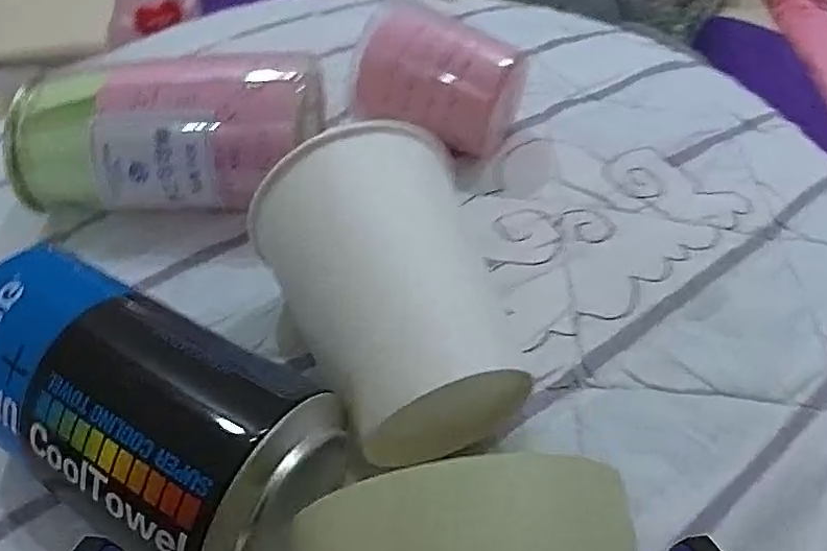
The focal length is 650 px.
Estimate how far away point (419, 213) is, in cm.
18.1
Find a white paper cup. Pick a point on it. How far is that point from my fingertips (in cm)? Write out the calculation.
Where the fingertips would meet: pixel (391, 524), depth ≈ 13.1 cm
White paper cup: pixel (392, 300), depth ≈ 17.1 cm
Ahead = object depth − fingertip depth = 17.1 − 13.1 = 4.0 cm
Right of the fingertips ≈ 0.0 cm
Down from the fingertips ≈ -5.0 cm
Straight-line distance = √(ahead² + right² + down²) = √(4.0² + 0.0² + (-5.0)²) = 6.4 cm
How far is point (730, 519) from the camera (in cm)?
17.7
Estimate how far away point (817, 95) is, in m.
0.653
